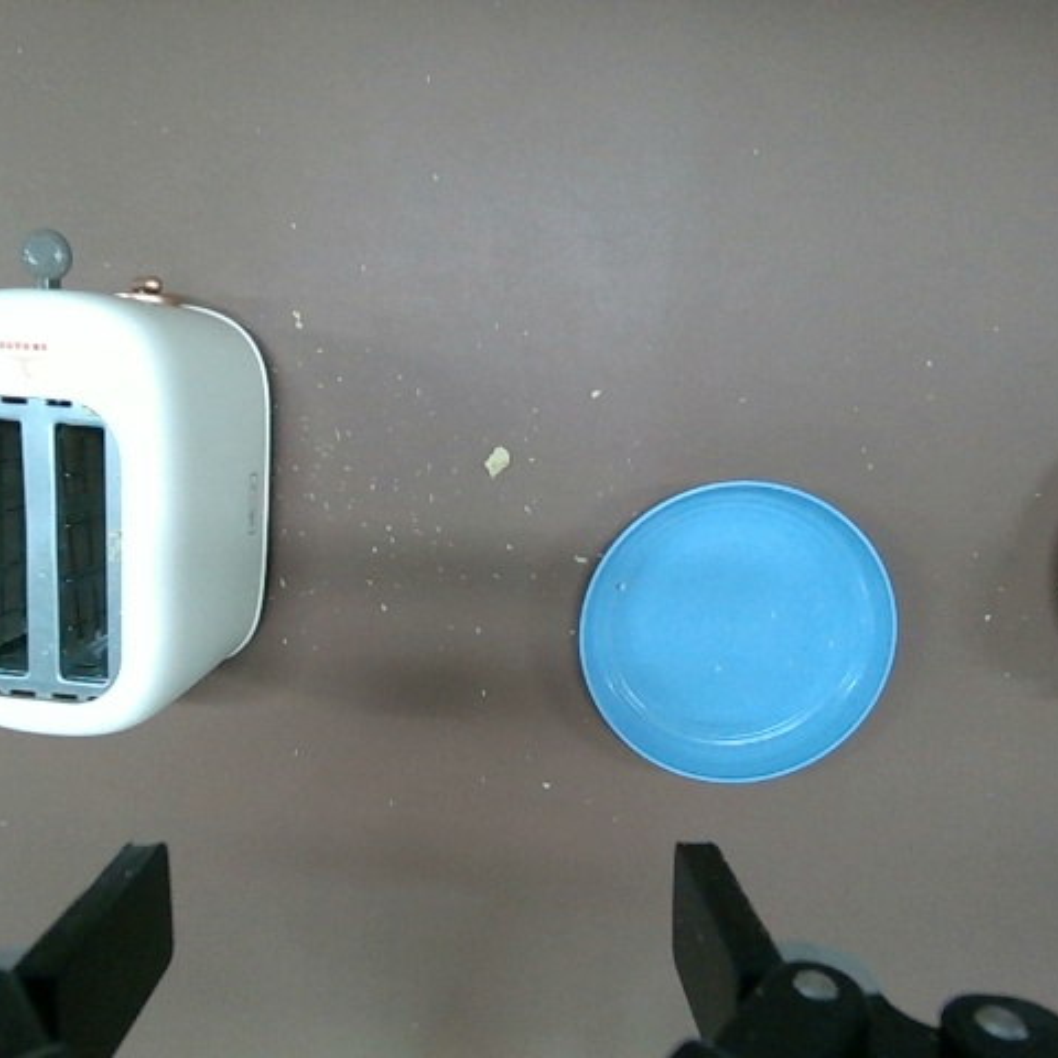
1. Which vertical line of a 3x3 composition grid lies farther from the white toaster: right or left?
Right.
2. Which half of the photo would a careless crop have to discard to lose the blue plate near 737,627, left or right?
Right.
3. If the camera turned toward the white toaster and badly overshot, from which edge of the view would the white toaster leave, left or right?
Right.
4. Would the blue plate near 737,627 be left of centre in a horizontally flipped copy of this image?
Yes.
